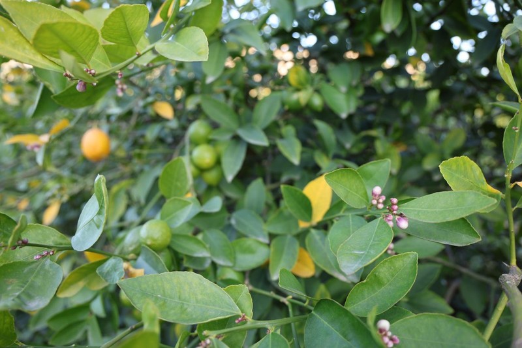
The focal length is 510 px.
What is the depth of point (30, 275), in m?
0.50
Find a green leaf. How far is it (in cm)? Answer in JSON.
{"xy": [181, 296], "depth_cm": 47.5}
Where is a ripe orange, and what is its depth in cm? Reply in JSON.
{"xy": [95, 144], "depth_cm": 99.1}
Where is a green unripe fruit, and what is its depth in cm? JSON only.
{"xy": [156, 234], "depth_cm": 58.6}
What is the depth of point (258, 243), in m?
0.67
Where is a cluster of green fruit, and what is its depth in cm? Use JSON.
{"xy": [204, 153], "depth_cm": 79.6}
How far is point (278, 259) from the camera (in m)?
0.64
